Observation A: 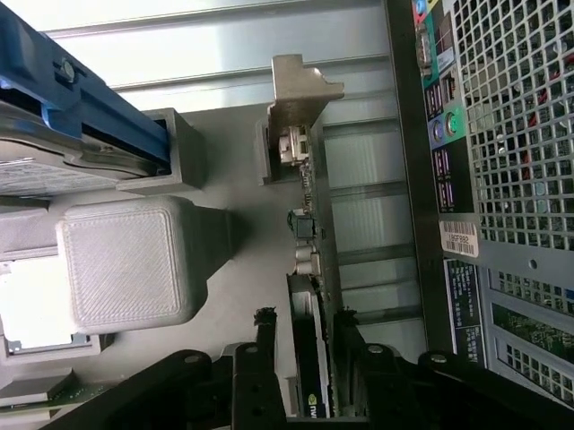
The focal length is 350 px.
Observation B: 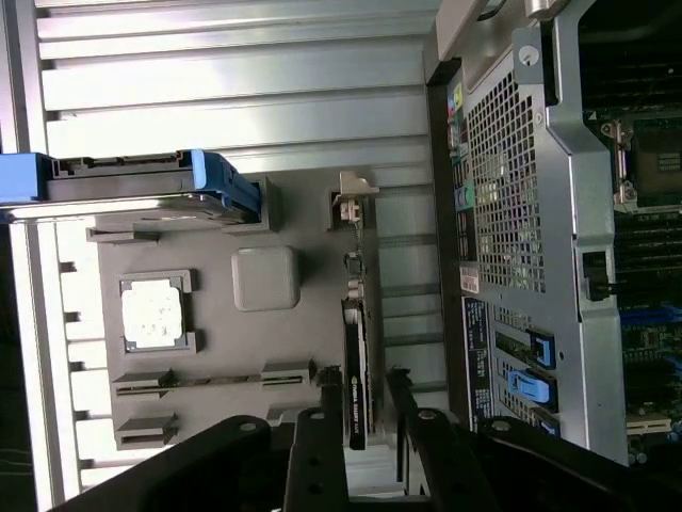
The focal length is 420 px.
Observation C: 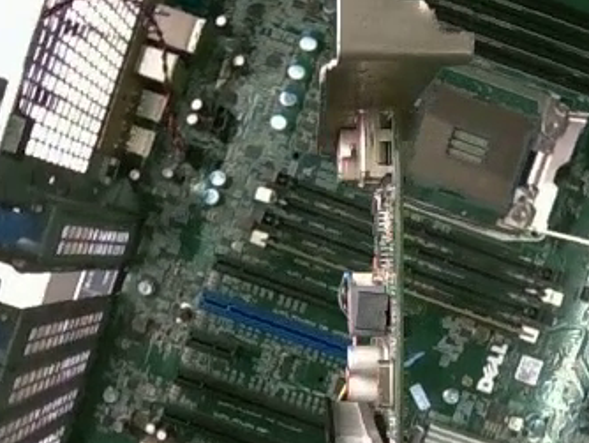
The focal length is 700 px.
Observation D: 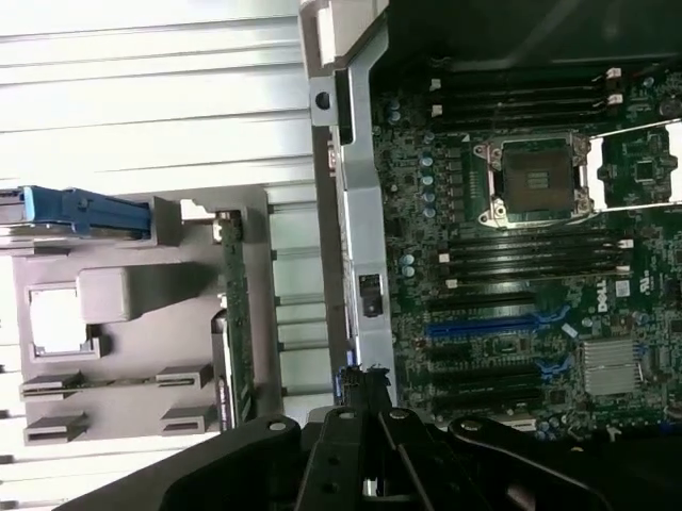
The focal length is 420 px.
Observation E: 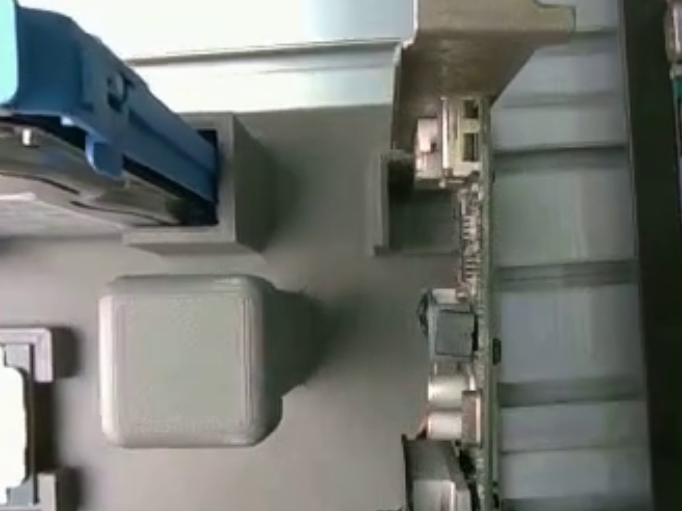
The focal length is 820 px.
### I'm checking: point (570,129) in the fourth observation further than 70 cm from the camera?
nope

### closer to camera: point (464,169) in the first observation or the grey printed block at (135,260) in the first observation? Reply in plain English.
Looks like the grey printed block at (135,260) in the first observation.

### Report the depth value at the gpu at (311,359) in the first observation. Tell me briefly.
Roughly 13.8 cm.

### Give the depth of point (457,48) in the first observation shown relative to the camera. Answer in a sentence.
That's 16.4 cm.

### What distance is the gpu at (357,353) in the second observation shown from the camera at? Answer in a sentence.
It's roughly 25.6 cm from the lens.

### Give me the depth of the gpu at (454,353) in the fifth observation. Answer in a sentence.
The gpu at (454,353) in the fifth observation sits about 14.8 cm away.

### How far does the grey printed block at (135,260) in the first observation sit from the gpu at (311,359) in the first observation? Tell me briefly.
Around 8.9 cm.

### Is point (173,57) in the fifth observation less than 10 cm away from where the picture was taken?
nope

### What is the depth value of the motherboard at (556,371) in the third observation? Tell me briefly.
34.1 cm from the camera.

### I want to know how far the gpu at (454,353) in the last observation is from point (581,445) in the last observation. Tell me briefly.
approx 14.5 cm

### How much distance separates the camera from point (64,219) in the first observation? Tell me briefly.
Depth: 7.5 cm.

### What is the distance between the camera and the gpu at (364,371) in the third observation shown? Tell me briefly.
14.7 cm from the camera.

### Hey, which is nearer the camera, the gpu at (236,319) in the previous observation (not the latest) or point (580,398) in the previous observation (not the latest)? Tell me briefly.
the gpu at (236,319) in the previous observation (not the latest)

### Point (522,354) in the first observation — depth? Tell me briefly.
Somewhere near 17.6 cm.

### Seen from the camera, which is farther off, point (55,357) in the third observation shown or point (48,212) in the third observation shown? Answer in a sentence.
My answer is point (55,357) in the third observation shown.

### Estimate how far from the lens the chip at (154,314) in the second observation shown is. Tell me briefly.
Somewhere near 31.2 cm.

